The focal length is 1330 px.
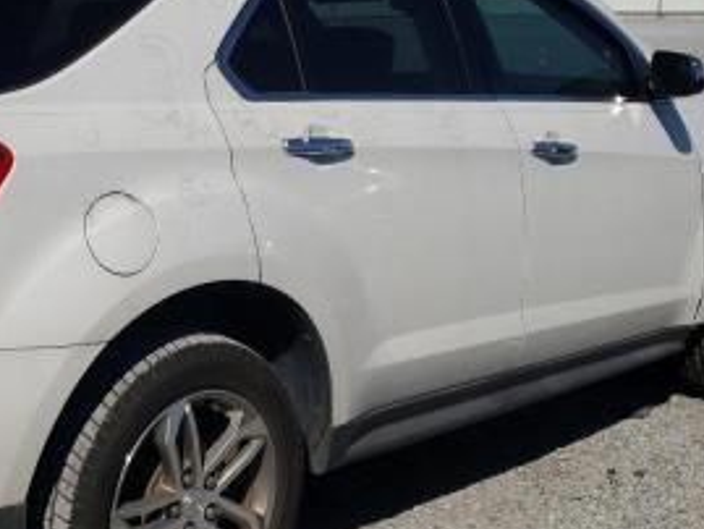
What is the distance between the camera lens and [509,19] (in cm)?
421

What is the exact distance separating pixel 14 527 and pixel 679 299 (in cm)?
276

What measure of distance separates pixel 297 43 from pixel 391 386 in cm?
95

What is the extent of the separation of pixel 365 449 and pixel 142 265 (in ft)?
3.45

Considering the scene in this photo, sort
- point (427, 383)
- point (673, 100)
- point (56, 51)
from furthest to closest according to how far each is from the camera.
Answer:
point (673, 100) > point (427, 383) > point (56, 51)

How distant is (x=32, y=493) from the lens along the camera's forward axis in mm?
2847

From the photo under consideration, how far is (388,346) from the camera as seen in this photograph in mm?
3569

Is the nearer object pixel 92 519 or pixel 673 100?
pixel 92 519

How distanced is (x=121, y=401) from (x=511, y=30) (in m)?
1.95

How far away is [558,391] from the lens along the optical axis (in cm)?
427

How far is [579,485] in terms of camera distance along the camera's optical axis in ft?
14.7

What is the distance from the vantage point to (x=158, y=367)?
2937 millimetres

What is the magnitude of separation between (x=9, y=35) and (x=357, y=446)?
4.84ft

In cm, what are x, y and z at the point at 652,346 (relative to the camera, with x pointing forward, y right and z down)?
(474, 102, 28)

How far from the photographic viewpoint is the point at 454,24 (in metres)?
3.94

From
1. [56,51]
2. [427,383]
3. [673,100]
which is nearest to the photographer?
[56,51]

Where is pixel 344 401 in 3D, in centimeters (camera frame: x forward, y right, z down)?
(348, -2, 35)

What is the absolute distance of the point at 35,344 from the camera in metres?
2.67

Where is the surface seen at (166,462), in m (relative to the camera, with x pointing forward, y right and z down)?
(3.05, -0.43, 0.45)

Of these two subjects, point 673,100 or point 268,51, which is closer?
point 268,51

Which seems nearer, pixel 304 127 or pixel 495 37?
pixel 304 127

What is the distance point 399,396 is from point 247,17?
3.65 feet

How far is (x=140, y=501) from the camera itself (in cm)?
303
